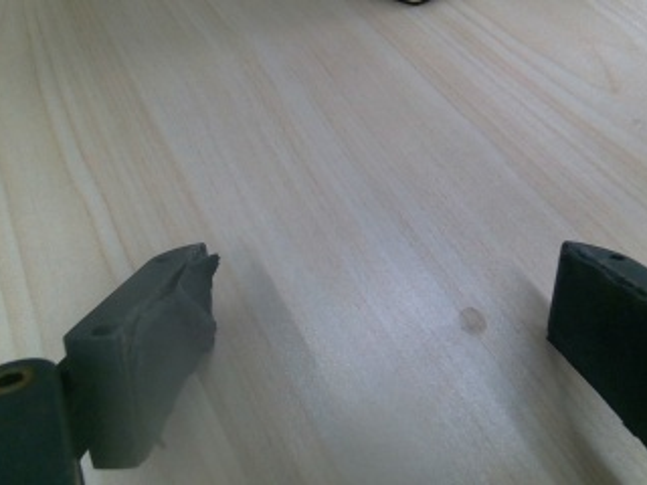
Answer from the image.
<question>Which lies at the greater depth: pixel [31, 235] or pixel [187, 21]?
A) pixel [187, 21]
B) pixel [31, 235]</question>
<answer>A) pixel [187, 21]</answer>
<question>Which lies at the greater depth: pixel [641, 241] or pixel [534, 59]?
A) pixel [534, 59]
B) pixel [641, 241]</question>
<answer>A) pixel [534, 59]</answer>
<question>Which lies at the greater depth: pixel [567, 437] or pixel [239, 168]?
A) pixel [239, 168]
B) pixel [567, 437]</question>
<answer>A) pixel [239, 168]</answer>
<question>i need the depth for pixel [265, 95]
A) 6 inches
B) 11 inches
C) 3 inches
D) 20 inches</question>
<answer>A) 6 inches</answer>
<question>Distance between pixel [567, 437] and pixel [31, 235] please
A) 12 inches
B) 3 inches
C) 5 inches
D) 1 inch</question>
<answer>C) 5 inches</answer>
